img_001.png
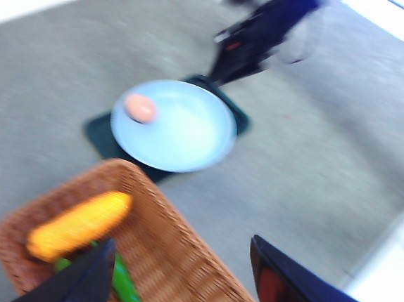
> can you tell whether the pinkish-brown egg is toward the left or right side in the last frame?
left
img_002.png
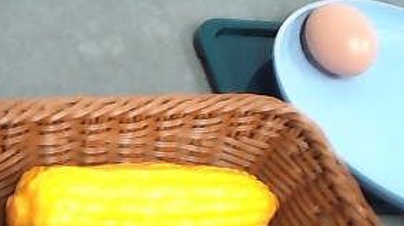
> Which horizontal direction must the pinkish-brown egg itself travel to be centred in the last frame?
left
